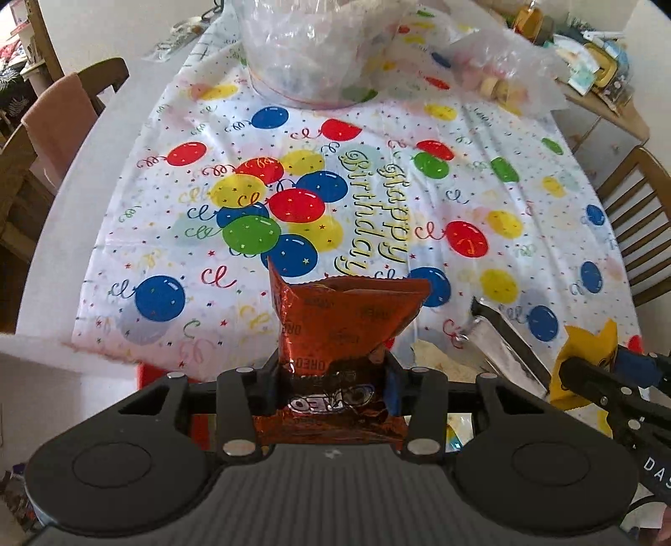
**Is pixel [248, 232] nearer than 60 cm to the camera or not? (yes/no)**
yes

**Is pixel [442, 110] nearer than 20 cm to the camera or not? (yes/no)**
no

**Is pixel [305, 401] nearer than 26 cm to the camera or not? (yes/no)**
yes

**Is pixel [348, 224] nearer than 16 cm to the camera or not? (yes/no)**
no

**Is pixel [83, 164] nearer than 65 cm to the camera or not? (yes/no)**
yes

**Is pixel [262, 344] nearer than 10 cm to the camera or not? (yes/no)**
no

